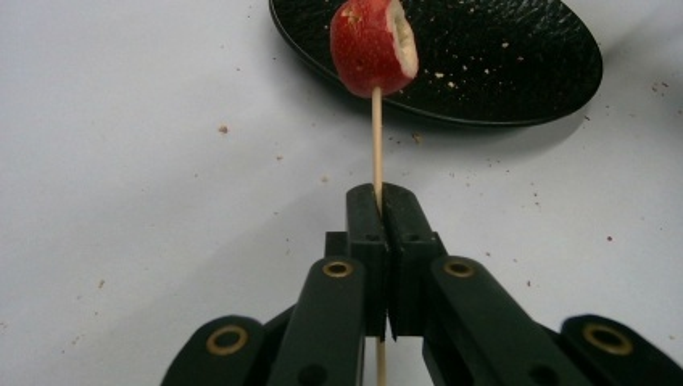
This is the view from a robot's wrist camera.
Looking through the camera, the spot at pixel (484, 261) is about 14.5 cm away.
Looking through the camera, the spot at pixel (23, 161) is about 14.6 cm away.
Looking through the camera, the spot at pixel (53, 280) is about 12.0 cm away.
Looking through the camera, the spot at pixel (664, 307) is about 14.3 cm away.
Looking through the camera, the spot at pixel (372, 26) is about 9.3 cm away.
Looking through the camera, the spot at pixel (73, 143) is about 15.4 cm away.
The vector from the spot at pixel (53, 280) to the spot at pixel (121, 254) has a length of 2.2 cm.
